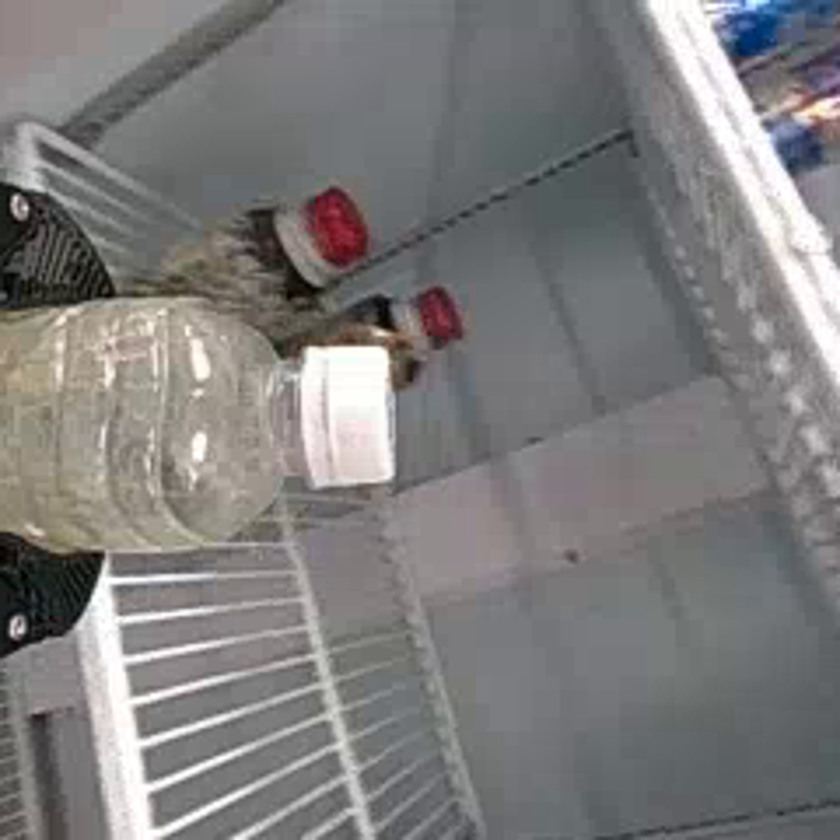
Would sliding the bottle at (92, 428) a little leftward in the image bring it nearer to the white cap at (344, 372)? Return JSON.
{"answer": "no"}

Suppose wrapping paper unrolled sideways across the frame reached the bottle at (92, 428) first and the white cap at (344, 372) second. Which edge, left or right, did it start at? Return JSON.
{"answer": "left"}

